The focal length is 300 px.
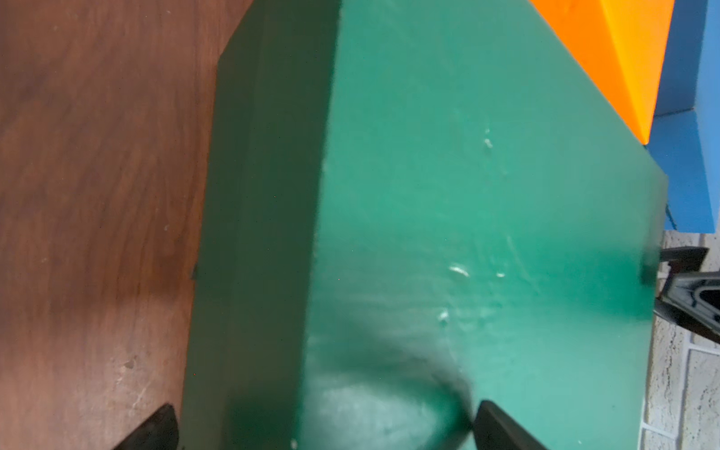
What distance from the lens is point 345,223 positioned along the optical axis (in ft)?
0.212

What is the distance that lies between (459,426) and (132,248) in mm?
146

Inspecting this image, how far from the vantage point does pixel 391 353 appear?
0.074 metres

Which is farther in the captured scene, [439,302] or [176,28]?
[176,28]

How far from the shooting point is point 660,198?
259 millimetres

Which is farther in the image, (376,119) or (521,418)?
(521,418)

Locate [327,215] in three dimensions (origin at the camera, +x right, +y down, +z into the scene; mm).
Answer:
(-7, -2, 62)

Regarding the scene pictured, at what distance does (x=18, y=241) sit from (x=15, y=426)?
0.228 feet

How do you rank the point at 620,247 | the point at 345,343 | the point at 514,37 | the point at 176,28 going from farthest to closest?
the point at 620,247
the point at 176,28
the point at 514,37
the point at 345,343

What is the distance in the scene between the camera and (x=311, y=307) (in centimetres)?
5.9

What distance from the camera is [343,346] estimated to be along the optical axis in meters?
0.064

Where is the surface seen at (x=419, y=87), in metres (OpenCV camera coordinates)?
(0.014, -0.032, 0.079)

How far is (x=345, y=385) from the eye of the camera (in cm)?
6.5

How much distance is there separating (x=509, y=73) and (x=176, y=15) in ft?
0.482

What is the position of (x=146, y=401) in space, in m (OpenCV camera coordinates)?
(-0.103, 0.080, 0.132)

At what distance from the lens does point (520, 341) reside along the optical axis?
11.8 centimetres

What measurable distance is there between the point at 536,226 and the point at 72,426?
0.207 meters

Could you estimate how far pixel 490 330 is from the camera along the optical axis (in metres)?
0.104

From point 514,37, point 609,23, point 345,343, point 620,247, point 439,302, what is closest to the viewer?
point 345,343

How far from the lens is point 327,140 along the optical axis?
2.44 inches

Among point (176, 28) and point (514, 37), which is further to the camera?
point (176, 28)

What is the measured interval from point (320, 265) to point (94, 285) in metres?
0.123
